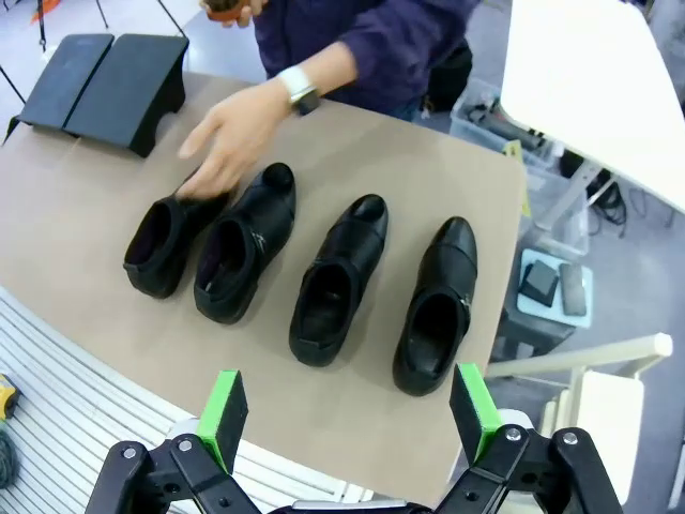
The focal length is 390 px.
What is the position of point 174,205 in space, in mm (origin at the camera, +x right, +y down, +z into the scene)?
(-235, -84, 509)

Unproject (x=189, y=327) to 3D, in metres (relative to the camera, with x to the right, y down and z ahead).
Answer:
(-0.226, 0.092, 0.544)

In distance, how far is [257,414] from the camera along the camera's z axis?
0.498 m

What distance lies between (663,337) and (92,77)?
1291 mm

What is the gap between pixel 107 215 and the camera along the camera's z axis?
0.616 metres

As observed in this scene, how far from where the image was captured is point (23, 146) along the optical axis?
27.41 inches

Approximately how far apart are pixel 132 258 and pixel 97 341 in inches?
6.42

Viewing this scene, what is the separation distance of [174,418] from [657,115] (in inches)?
54.14

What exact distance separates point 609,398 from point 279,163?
85.6cm

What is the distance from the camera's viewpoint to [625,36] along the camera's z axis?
0.916 meters

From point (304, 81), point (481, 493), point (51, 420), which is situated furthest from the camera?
point (51, 420)

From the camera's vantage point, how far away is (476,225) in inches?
23.78

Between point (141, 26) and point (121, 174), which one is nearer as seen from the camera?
point (121, 174)

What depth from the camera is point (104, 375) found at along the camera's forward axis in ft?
2.101

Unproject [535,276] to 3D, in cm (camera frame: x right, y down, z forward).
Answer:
(56.1, 3.4, 104.0)

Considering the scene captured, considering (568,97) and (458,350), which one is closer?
(458,350)

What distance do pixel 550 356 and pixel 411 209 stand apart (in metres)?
0.591

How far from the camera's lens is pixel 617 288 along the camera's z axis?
1.509 meters

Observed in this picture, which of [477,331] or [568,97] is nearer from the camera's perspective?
[477,331]

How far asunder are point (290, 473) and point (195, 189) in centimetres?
47.5

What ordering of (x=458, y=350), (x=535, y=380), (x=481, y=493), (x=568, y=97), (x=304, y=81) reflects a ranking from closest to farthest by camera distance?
(x=481, y=493) → (x=304, y=81) → (x=458, y=350) → (x=568, y=97) → (x=535, y=380)

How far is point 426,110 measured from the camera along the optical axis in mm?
1901

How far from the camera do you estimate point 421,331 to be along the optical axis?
0.498 m
